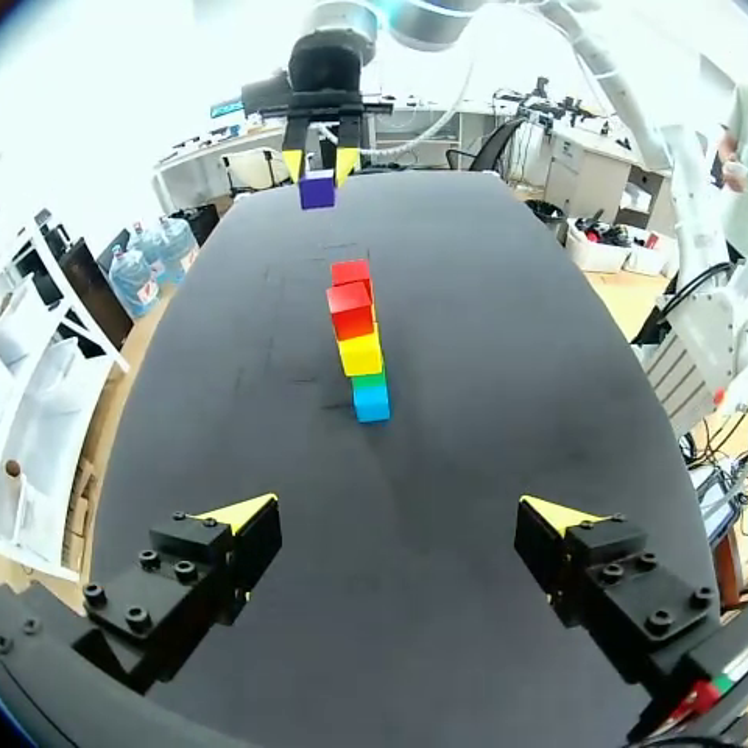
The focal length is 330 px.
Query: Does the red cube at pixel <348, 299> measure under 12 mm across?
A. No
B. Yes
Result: A. No
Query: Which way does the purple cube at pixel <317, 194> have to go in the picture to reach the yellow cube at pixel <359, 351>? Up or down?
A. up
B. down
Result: B. down
